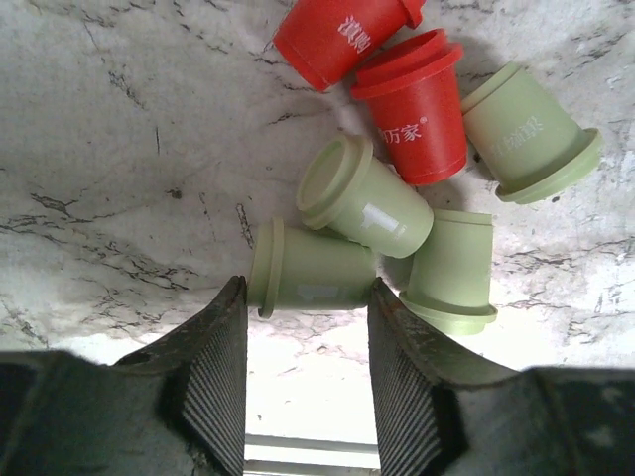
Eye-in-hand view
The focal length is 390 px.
(1) So is the spot at (x=455, y=88) further from the camera than 200 millimetres, would you say?
Solution: nope
(2) How far is the spot at (x=116, y=113) from where the picture was taken?
Solution: about 145 millimetres
(3) Please tell me the depth of the spot at (x=261, y=85) as seen from the camera.
Solution: about 143 millimetres
(4) is the spot at (x=118, y=299) nearer to camera compared to the spot at (x=336, y=171)
Solution: nope
